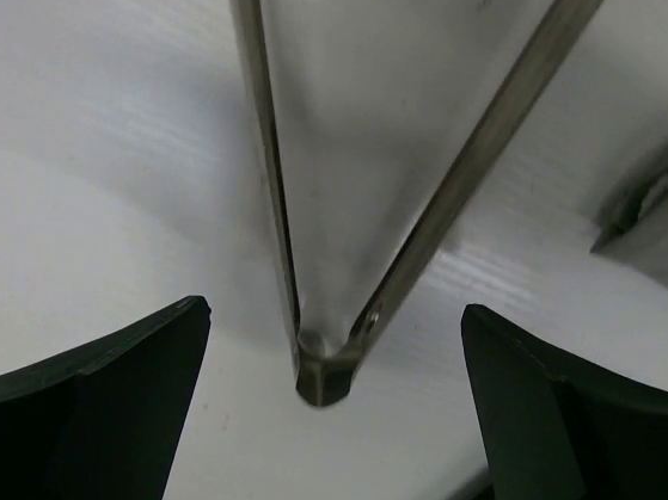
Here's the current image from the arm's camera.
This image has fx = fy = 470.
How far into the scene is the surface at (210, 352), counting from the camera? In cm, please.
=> I'd say 19.4 centimeters.
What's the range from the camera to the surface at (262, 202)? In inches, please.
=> Around 6.0 inches.
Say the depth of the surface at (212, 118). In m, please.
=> It's about 0.138 meters away.
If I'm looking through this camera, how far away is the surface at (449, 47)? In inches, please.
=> Roughly 4.8 inches from the viewpoint.
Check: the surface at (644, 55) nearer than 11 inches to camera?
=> yes
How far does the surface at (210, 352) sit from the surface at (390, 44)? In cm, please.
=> Approximately 13.6 centimeters.
